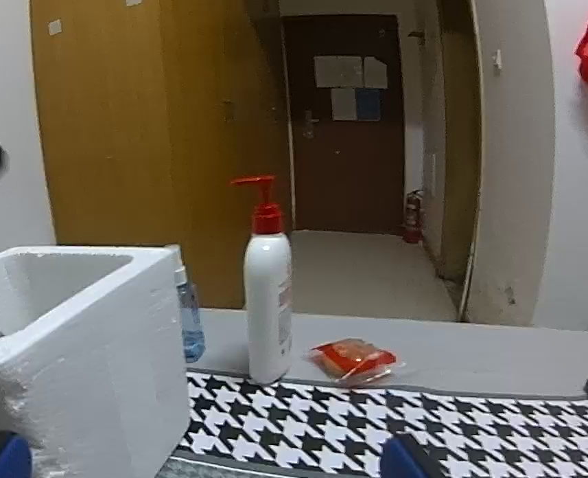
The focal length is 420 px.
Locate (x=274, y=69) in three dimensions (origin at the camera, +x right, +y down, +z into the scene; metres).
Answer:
(-0.104, -1.379, 3.221)

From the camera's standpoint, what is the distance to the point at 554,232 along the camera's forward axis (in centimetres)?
117.2

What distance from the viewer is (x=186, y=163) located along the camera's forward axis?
1572 mm

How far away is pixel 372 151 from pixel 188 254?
2.63 m

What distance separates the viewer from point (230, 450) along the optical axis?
1.011 ft

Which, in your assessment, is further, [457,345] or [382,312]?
[382,312]

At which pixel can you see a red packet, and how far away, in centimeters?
(354, 358), 41.0 centimeters

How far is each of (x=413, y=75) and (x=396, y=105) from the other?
0.34 m

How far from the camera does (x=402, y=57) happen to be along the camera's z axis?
351.1cm

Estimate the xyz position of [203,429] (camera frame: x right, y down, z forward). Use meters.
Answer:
(-0.075, 0.165, 0.332)

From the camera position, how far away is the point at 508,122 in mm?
1518

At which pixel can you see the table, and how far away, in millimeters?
(445, 347), 475 millimeters

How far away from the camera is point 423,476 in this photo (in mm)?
85

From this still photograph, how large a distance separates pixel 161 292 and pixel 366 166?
3715 millimetres

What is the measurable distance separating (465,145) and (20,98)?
2484 millimetres

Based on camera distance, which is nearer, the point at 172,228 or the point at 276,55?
the point at 172,228

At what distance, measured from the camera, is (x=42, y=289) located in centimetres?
31.9

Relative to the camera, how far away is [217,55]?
1.90 m

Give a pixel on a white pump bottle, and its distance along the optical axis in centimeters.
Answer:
(267, 299), 37.9 centimeters

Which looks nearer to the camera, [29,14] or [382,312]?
[29,14]

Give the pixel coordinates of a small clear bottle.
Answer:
(189, 319)
